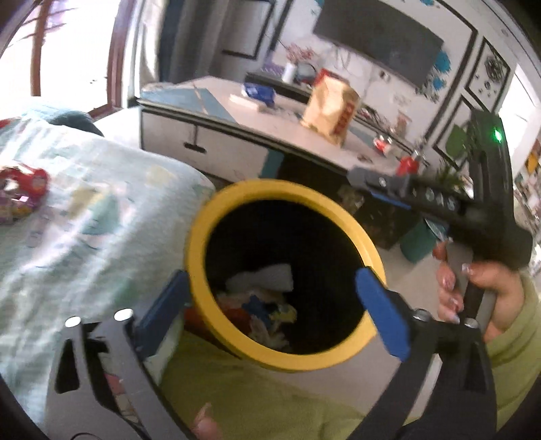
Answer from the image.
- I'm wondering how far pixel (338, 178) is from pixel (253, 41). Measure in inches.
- About 80.1 in apart.
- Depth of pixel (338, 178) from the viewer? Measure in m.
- Depth: 0.697 m.
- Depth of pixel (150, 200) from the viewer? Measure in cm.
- Approximately 16.4 cm.
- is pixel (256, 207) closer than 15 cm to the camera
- no
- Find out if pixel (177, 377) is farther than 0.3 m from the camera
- no
